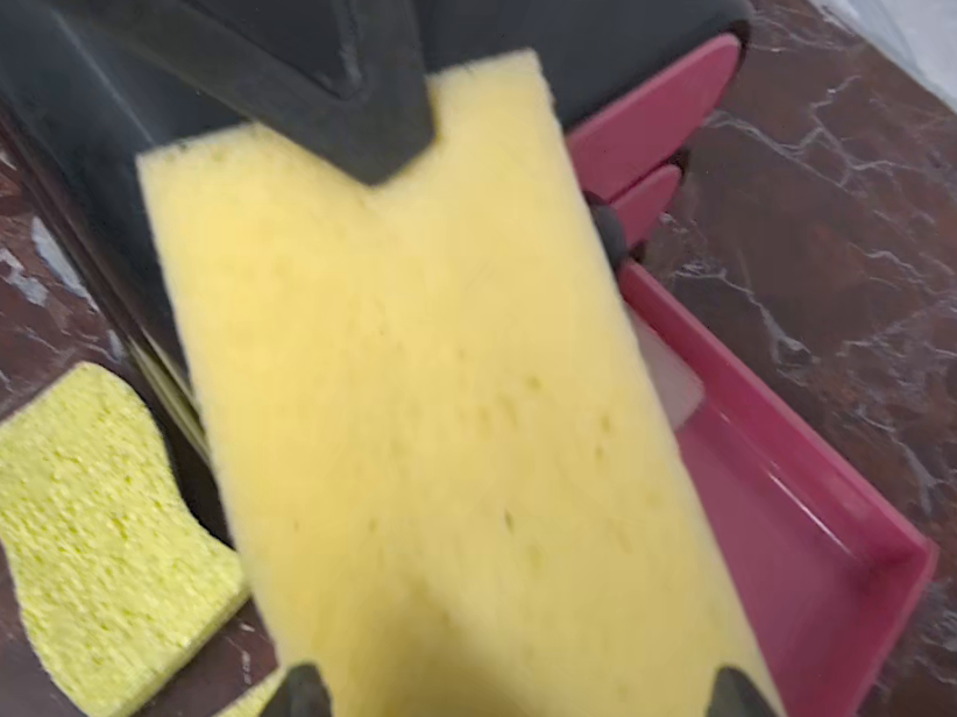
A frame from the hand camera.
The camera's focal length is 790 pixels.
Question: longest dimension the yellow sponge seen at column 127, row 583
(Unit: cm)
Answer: ~11.1 centimetres

